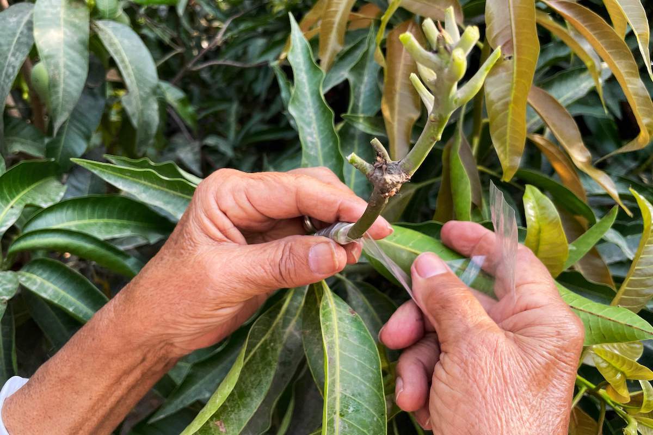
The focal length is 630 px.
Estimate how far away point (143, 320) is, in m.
0.357
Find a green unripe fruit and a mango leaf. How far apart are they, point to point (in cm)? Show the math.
Green unripe fruit: at (39, 81), depth ~ 46.2 cm
Mango leaf: at (363, 107), depth ~ 46.2 cm
Difference in the image plane ~ 23.7 cm
Depth difference = 46.2 - 46.2 = 0.0 cm
Total distance = sqrt(difference in the image plane**2 + depth difference**2) = sqrt(23.7**2 + 0.0**2) = 23.7 cm
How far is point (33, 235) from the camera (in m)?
0.404
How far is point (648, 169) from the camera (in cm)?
54.4
